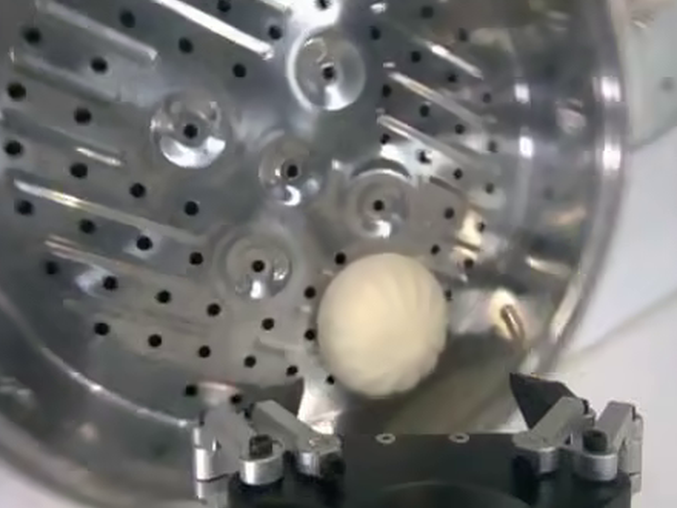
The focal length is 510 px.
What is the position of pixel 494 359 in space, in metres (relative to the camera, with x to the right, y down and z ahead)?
(0.086, 0.058, 0.269)

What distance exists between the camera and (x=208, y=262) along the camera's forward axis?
0.263 meters

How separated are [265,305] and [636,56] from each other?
0.454 metres

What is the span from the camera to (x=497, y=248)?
0.989ft

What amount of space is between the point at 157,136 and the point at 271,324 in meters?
0.111

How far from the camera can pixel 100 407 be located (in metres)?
0.251

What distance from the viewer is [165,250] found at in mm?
255

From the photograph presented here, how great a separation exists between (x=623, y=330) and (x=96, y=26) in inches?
22.53

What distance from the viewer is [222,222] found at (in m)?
0.260

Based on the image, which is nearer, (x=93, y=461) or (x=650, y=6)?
(x=93, y=461)

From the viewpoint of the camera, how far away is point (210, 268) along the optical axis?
0.864 ft

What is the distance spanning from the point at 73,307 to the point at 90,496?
9.1cm

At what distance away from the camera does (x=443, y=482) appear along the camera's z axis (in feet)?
0.452

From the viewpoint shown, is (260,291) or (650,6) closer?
(260,291)

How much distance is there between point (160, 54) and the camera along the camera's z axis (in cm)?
23.6

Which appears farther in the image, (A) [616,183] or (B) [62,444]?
(A) [616,183]

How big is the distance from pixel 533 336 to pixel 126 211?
0.696ft

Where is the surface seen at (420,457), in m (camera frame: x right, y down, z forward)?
(0.025, 0.062, 0.150)

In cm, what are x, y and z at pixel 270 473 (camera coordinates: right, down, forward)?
(-1.9, 6.3, 14.5)

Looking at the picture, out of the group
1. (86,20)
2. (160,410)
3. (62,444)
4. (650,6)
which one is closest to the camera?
(62,444)

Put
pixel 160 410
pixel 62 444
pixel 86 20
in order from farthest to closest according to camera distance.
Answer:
pixel 160 410, pixel 86 20, pixel 62 444

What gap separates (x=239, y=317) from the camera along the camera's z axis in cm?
27.3

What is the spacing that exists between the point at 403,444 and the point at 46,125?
0.198 meters
